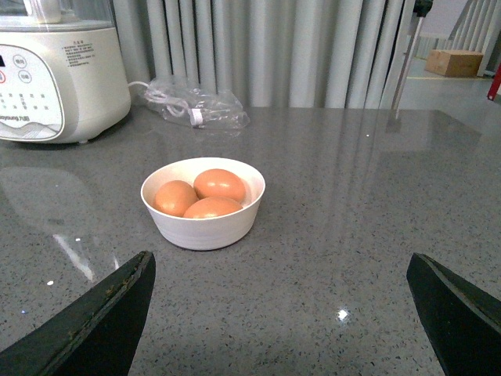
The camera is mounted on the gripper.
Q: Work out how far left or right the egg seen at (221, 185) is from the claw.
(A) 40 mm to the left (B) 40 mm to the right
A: (A) 40 mm to the left
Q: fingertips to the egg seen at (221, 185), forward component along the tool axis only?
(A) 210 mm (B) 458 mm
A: (A) 210 mm
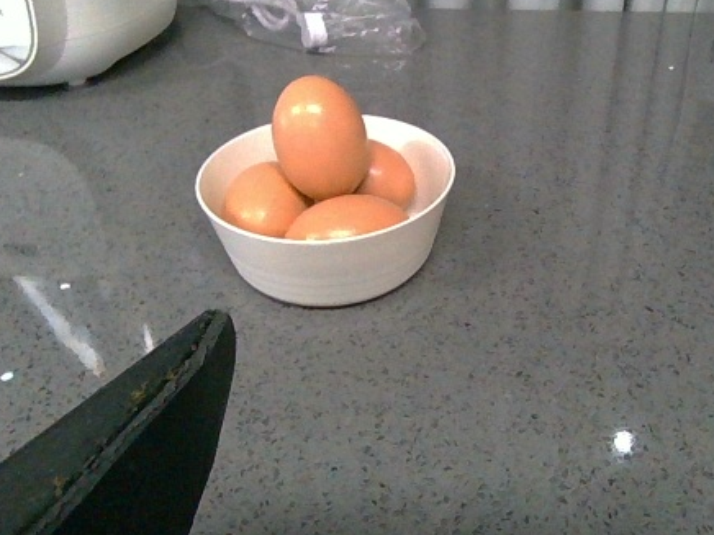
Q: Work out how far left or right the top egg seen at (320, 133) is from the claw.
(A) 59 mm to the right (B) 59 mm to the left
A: (B) 59 mm to the left
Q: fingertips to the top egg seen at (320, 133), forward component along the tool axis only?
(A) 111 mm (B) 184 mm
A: (B) 184 mm
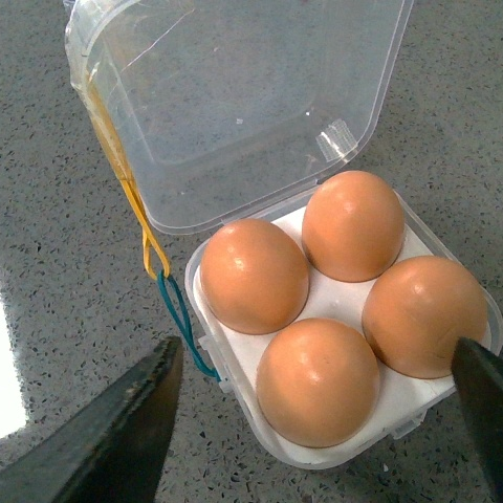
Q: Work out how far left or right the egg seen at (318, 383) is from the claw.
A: 4 mm to the right.
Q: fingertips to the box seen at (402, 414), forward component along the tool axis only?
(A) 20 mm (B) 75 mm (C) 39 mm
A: (A) 20 mm
